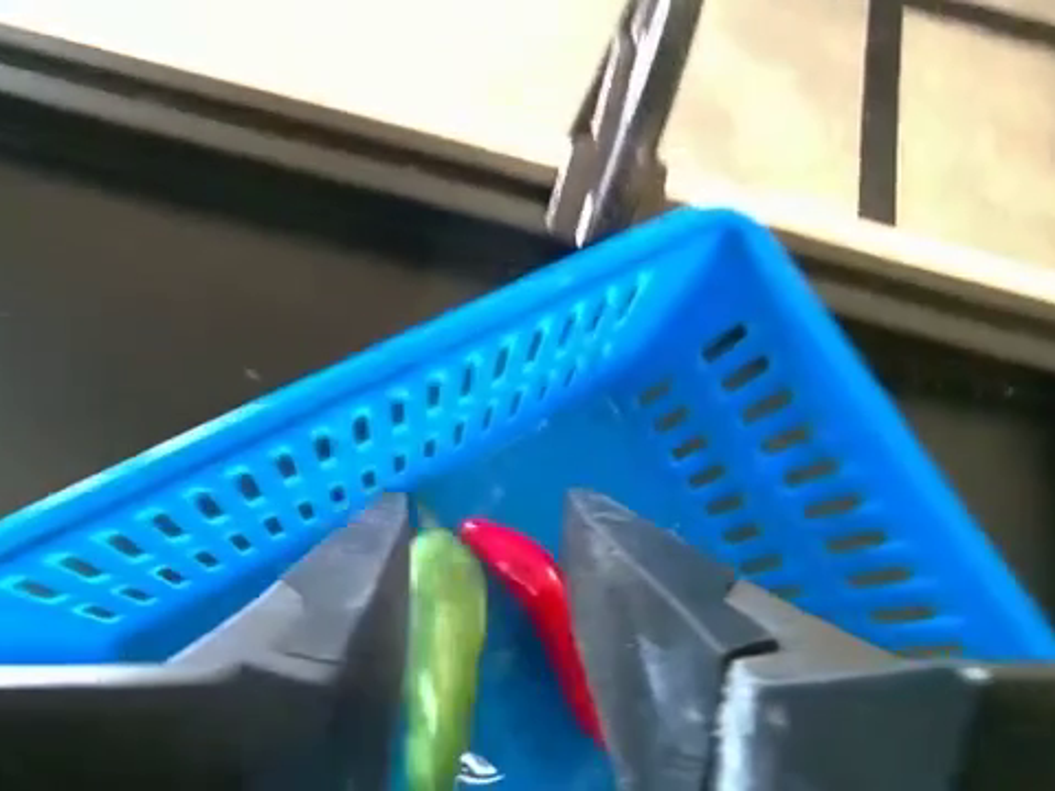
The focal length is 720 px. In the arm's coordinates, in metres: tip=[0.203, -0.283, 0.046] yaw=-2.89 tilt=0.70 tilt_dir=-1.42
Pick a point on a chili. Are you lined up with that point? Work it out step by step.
Chili: pixel (522, 576)
Going straight down, the gripper lands at: (466, 551)
Gap right in the image ≈ 0.012 m
Gap up in the image ≈ -0.005 m
Image right, in the arm's axes = (cos(yaw), sin(yaw)) = (cos(-2.89), sin(-2.89)) = (-0.969, -0.249)
Image up, in the arm's axes = (-sin(yaw), cos(yaw)) = (0.249, -0.969)
Move = gap right × image right + gap up × image up = 0.012 × (-0.969, -0.249) + (-0.005) × (0.249, -0.969) = (-0.013, 0.002) m
New position = tip + move = (0.203, -0.283) + (-0.013, 0.002) = (0.190, -0.281) m
Distance to move = √((-0.013)² + 0.002²) = 0.013 m
Lined up (within 0.02 m)? 0.013 < 0.02, so yes
